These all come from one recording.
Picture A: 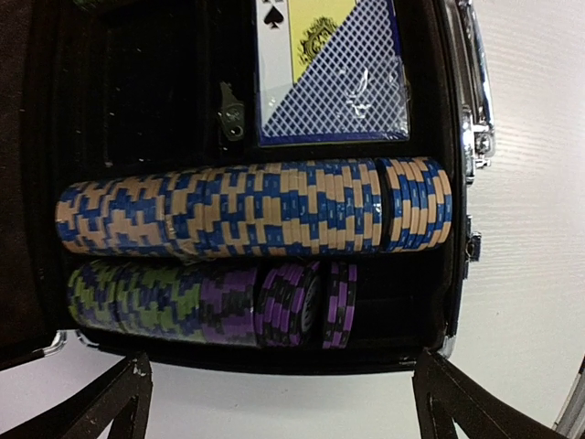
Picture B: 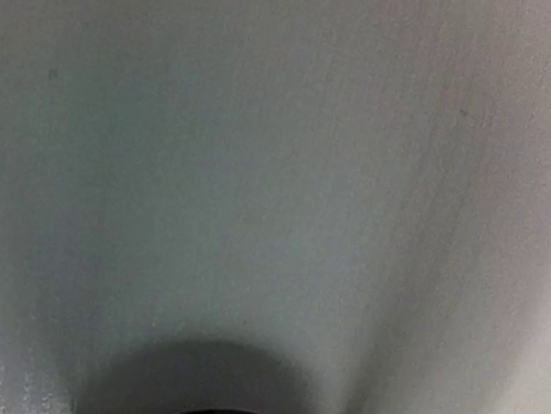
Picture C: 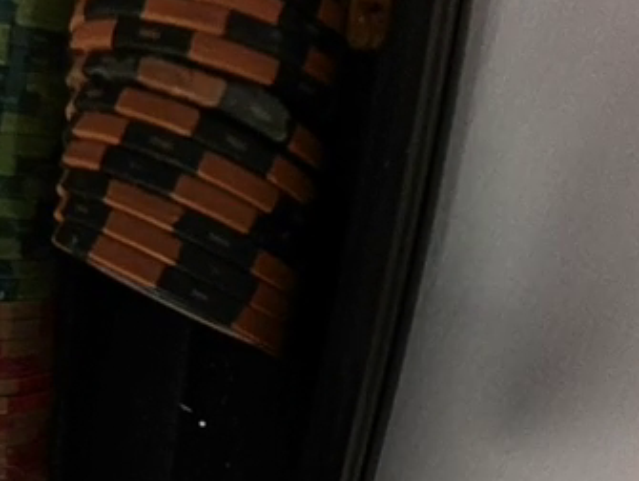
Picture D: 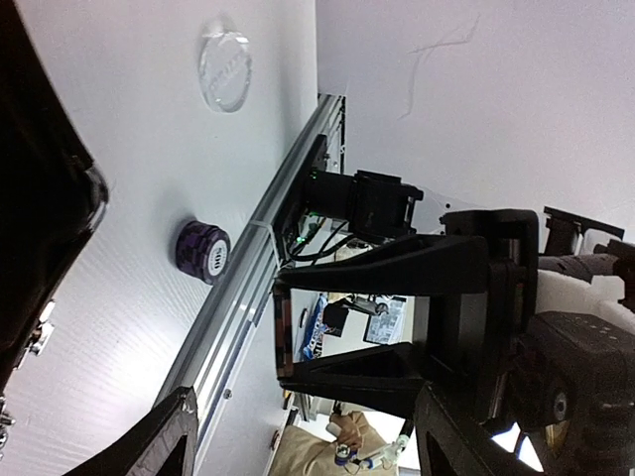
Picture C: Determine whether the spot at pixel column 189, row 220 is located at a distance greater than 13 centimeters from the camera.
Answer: no
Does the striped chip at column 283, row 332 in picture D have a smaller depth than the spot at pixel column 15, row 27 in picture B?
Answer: no
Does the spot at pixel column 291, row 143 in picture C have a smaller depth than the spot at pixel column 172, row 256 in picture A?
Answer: yes
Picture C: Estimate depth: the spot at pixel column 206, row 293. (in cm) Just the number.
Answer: 8
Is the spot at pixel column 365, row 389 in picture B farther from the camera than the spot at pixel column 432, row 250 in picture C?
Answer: no
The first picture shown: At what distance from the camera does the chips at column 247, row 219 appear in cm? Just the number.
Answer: 11
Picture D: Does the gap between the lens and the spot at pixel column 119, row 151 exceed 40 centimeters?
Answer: no
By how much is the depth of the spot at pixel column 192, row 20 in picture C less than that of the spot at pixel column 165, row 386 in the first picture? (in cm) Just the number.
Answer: 11
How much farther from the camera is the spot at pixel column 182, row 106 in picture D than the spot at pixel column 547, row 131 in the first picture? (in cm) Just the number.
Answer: 6
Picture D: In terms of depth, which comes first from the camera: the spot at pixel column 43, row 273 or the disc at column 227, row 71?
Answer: spot at pixel column 43, row 273
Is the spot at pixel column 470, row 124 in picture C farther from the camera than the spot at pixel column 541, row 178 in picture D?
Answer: no
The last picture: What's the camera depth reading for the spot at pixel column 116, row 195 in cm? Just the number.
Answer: 16
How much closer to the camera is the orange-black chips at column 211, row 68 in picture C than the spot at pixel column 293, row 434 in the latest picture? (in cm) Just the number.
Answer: 78
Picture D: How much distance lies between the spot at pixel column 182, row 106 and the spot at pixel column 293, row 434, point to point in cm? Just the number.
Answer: 94
